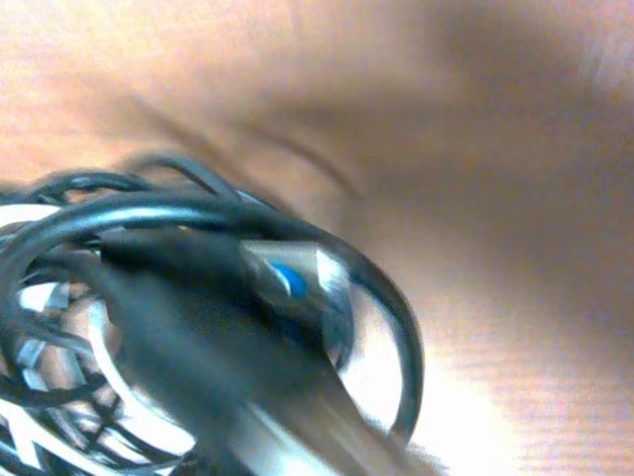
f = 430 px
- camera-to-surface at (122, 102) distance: 8.2 inches
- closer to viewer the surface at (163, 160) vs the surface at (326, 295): the surface at (326, 295)
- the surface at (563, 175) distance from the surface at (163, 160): 7.1 inches
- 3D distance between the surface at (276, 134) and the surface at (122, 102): 3.3 inches
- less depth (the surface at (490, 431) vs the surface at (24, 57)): the surface at (490, 431)
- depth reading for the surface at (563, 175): 7.6 inches
